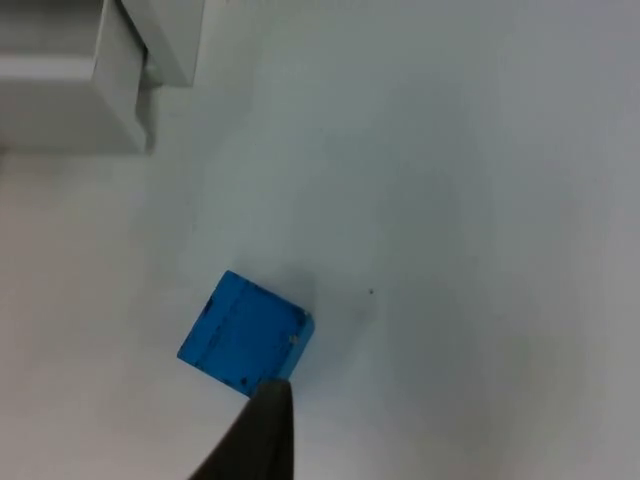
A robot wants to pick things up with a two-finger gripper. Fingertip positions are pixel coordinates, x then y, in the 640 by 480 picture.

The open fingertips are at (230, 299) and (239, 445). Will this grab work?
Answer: No

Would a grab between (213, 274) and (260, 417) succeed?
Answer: Yes

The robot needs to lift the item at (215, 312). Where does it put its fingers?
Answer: [[197, 311], [312, 375]]

